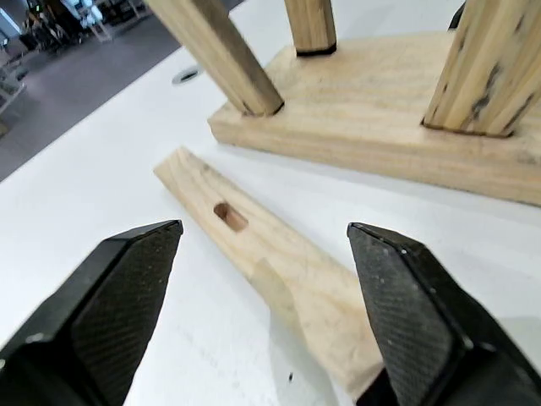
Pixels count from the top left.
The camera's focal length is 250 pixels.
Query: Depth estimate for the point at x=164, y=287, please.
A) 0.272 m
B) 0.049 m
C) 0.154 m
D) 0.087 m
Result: D
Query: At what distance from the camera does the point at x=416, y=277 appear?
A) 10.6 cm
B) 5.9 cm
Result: B
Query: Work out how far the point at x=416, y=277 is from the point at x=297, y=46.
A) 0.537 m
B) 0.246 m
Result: B
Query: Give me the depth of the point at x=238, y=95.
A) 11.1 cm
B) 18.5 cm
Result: B
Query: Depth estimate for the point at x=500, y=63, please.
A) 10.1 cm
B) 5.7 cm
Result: A
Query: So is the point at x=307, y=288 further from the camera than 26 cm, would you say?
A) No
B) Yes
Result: A
